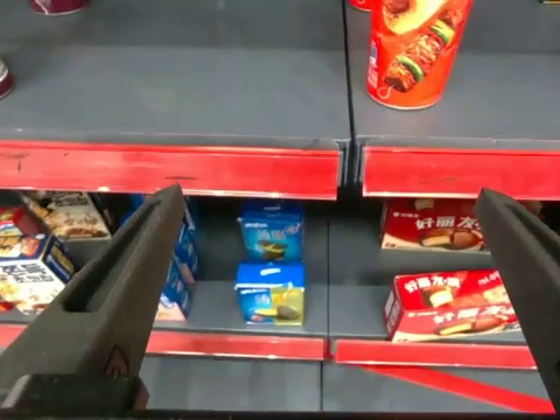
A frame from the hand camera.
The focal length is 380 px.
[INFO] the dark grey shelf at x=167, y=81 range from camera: 363 mm
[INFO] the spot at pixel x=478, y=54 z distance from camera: 365 mm
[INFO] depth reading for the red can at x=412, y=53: 281 mm
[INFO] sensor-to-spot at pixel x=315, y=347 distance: 639 mm
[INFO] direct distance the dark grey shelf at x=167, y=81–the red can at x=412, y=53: 221 mm
